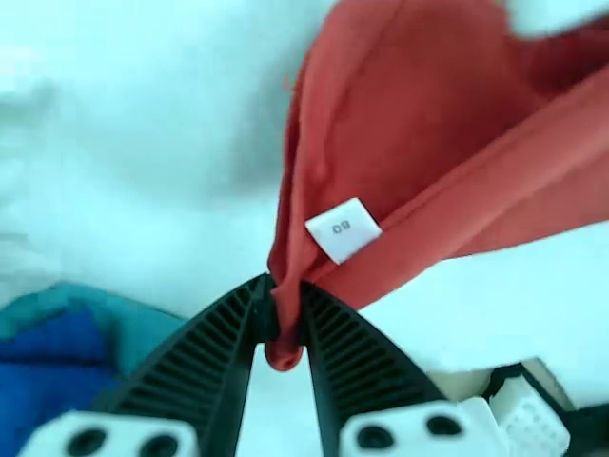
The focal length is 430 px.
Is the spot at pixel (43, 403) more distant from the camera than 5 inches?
yep
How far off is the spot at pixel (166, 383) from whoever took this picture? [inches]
3.4 inches
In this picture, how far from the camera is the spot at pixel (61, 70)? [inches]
6.1 inches
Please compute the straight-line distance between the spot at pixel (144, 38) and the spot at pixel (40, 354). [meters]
0.126 meters
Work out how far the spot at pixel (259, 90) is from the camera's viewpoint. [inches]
6.4 inches
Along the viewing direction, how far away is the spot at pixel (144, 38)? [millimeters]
151 millimeters
